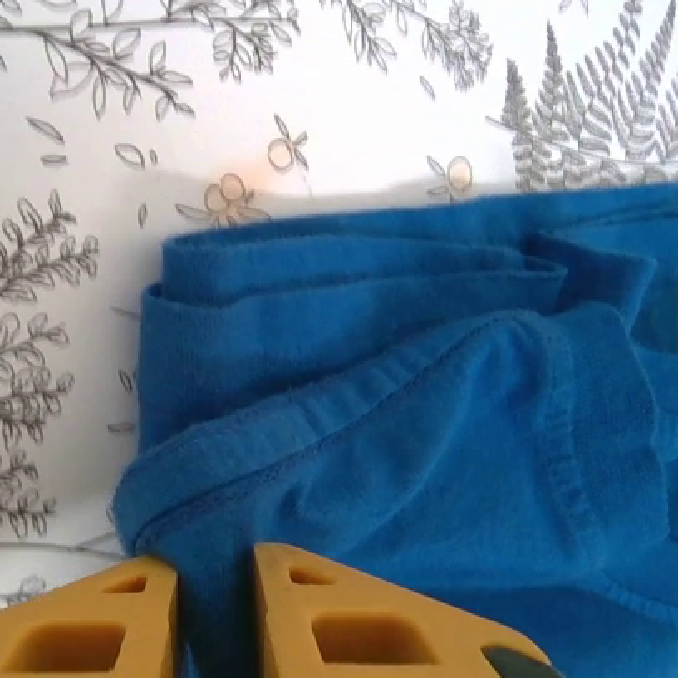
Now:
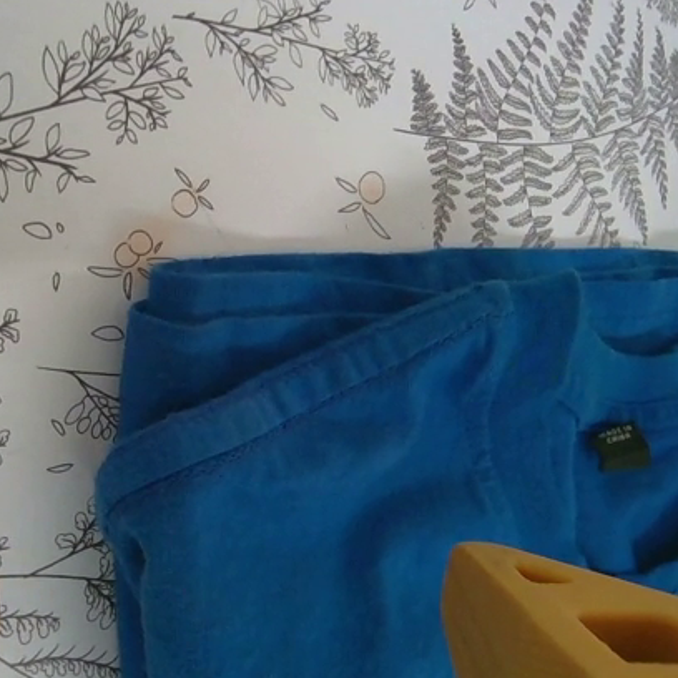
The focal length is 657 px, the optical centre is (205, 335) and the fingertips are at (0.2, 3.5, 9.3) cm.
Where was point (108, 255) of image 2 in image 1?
[198, 195]
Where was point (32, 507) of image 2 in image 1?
[87, 470]
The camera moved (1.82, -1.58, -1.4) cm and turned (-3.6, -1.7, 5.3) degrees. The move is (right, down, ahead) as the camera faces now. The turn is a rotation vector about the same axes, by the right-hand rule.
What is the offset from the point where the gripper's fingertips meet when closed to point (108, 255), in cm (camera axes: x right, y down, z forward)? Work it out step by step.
In image 1: (198, 195)
Lens distortion: small
Corrected for the turn = (198, 195) rotated by (3.6, 1.7, -5.3) degrees = (202, 152)
Shift in y = 152 - 255 = -103 px
Pixels from centre = 152 - 335 = -183 px
Depth = (focal length * move down - pixels from centre * move ahead) / shift = (657 * (-1.58) - (-183) * (-1.4)) / (-103) = (-1038.06 - 256.2) / (-103) = -1294.26 / (-103) = 12.6 cm
Right of the camera = (x - centre x) * depth / focal length = (108 - 205) * 12.6 / 657 = -1.9 cm
Down from the camera = (y - centre y) * depth / focal length = (255 - 335) * 12.6 / 657 = -1.5 cm
Offset = (right, down, depth) - fingertips = (-1.9, -1.5, 12.6) - (0.2, 3.5, 9.3) = (-2.1, -5.0, 3.3) cm
Would the fingertips close on that exact spot? no
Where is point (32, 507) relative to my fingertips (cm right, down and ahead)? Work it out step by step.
In image 1: (87, 470)
Lens distortion: small
Corrected for the turn = (87, 470) rotated by (3.6, 1.7, -5.3) degrees = (119, 436)
Shift in x = 119 - 32 = 87 px
Pixels from centre = 119 - 205 = -86 px
Depth = (focal length * move right - pixels from centre * move ahead) / shift = (657 * 1.82 - (-86) * (-1.4)) / 87 = (1195.74 - 120.4) / 87 = 1075.34 / 87 = 12.4 cm
Right of the camera = (x - centre x) * depth / focal length = (32 - 205) * 12.4 / 657 = -3.3 cm
Down from the camera = (y - centre y) * depth / focal length = (507 - 335) * 12.4 / 657 = 3.2 cm
Offset = (right, down, depth) - fingertips = (-3.3, 3.2, 12.4) - (0.2, 3.5, 9.3) = (-3.5, -0.3, 3.1) cm
Would the fingertips close on that exact spot? no
